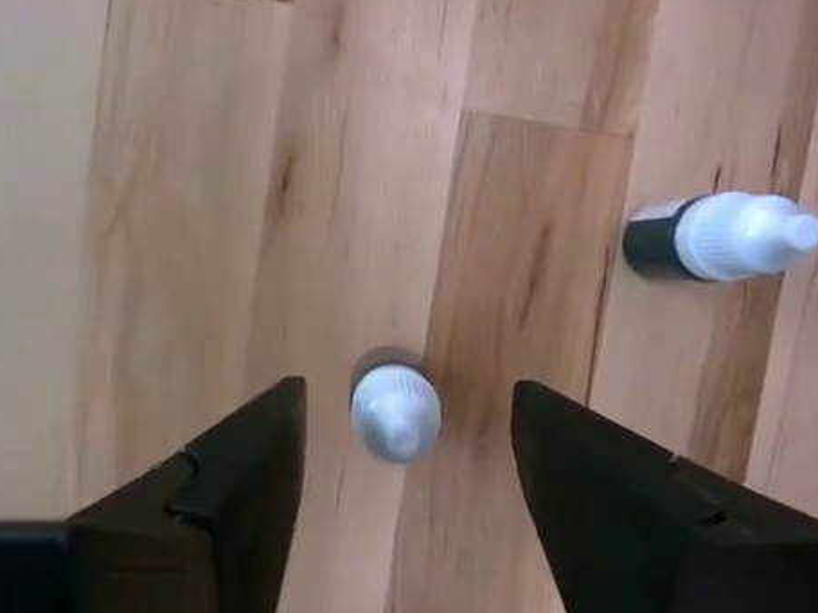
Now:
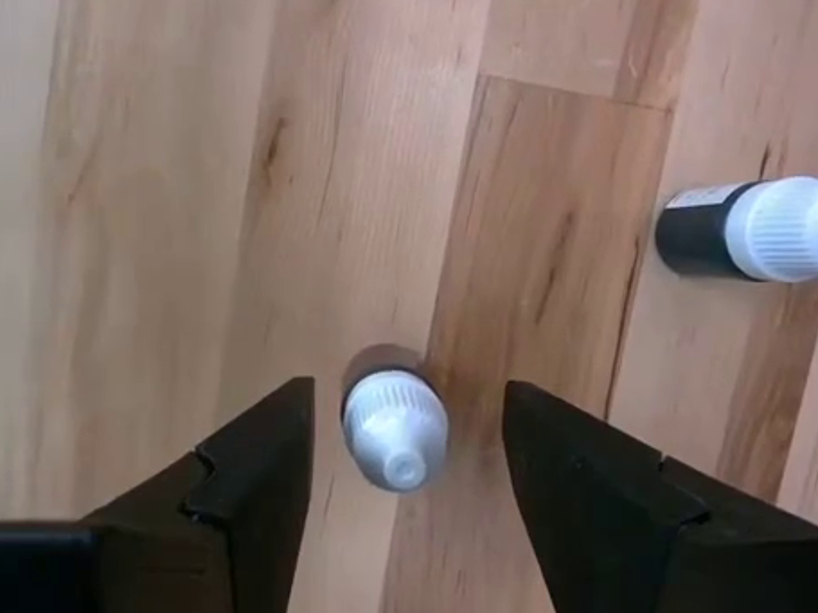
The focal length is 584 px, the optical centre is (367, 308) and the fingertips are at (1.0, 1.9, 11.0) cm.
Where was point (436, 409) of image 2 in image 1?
[431, 396]
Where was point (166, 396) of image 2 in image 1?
[194, 394]
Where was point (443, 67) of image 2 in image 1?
[431, 105]
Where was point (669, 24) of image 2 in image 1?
[627, 65]
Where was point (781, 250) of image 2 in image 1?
[718, 254]
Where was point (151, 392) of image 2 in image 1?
[182, 391]
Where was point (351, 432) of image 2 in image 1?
[358, 414]
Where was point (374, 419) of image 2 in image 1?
[377, 404]
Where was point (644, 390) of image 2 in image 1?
[619, 383]
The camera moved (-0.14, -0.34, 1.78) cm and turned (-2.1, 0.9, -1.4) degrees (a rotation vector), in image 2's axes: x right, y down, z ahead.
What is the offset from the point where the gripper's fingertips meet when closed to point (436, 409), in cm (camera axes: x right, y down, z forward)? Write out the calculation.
Match in image 1: (431, 396)
Lens distortion: small
With the camera's turn undone = (431, 396) rotated by (2.1, -0.9, 1.4) degrees = (420, 376)
Parallax in y = 376 - 409 = -33 px
Pixels from centre = 376 - 308 = 68 px
Depth = (focal length · move down - pixels from centre · move ahead) / parallax = (584 · (-0.34) - 68 · 1.78) / (-33) = (-198.56 - 121.04) / (-33) = -319.6 / (-33) = 9.7 cm
Right of the camera = (x - centre x) · depth / focal length = (436 - 367) · 9.7 / 584 = 1.1 cm
Down from the camera = (y - centre y) · depth / focal length = (409 - 308) · 9.7 / 584 = 1.7 cm
Offset = (right, down, depth) - fingertips = (1.1, 1.7, 9.7) - (1.0, 1.9, 11.0) = (0.1, -0.2, -1.3) cm
Would the fingertips close on that exact spot? yes
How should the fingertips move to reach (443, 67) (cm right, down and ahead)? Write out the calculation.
Match in image 1: (431, 105)
Lens distortion: small
With the camera's turn undone = (431, 105) rotated by (2.1, -0.9, 1.4) degrees = (428, 83)
Parallax in y = 83 - 67 = 16 px
Pixels from centre = 83 - 308 = -225 px
Depth = (focal length · move down - pixels from centre · move ahead) / parallax = (584 · (-0.34) - (-225) · 1.78) / 16 = (-198.56 - (-400.5)) / 16 = 201.94 / 16 = 12.6 cm
Right of the camera = (x - centre x) · depth / focal length = (443 - 367) · 12.6 / 584 = 1.6 cm
Down from the camera = (y - centre y) · depth / focal length = (67 - 308) · 12.6 / 584 = -5.2 cm
Offset = (right, down, depth) - fingertips = (1.6, -5.2, 12.6) - (1.0, 1.9, 11.0) = (0.6, -7.1, 1.6) cm
Would the fingertips close on that exact spot? no
